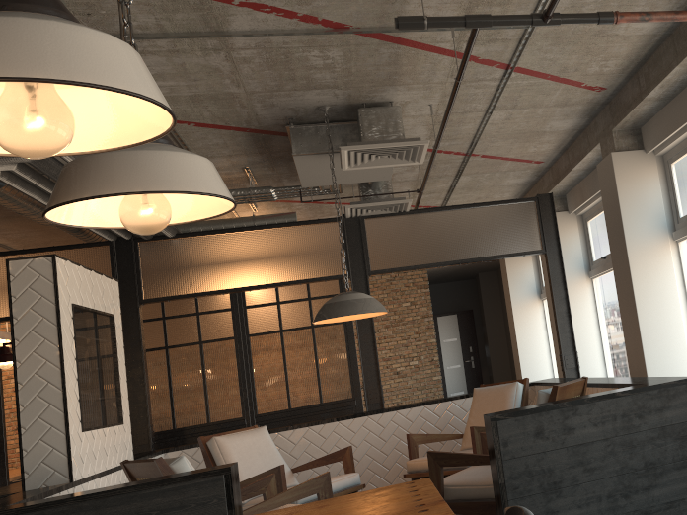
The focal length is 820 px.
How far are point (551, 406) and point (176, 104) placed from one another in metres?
3.33

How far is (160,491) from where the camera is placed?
13.9 feet

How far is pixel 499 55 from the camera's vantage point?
548 cm

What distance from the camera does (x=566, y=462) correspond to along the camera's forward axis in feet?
13.8

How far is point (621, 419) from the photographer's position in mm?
4216

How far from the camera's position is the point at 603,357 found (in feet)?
30.3

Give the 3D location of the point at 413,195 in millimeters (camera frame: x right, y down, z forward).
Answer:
(767, -708, 9812)

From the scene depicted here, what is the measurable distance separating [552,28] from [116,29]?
92.6 inches

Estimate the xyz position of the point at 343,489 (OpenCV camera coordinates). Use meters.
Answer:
(0.02, 1.69, 6.41)

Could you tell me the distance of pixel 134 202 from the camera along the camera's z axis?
2.02 metres

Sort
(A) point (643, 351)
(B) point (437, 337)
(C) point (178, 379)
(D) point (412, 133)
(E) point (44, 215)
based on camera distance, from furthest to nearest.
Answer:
1. (B) point (437, 337)
2. (C) point (178, 379)
3. (D) point (412, 133)
4. (A) point (643, 351)
5. (E) point (44, 215)

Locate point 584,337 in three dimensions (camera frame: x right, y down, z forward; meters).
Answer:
(2.66, 0.95, 9.22)

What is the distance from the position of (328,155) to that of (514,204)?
8.63ft

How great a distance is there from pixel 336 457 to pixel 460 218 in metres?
2.97

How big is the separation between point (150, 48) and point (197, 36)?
32cm

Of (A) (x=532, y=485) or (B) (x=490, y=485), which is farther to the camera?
(B) (x=490, y=485)

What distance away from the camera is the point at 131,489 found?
4.24 meters

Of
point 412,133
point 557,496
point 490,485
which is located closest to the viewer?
point 557,496

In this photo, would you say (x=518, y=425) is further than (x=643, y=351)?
No

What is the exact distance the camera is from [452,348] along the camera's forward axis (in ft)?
51.5

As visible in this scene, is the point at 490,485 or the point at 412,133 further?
the point at 412,133

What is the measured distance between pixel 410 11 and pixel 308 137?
2.11m

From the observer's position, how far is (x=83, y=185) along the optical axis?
75.4 inches
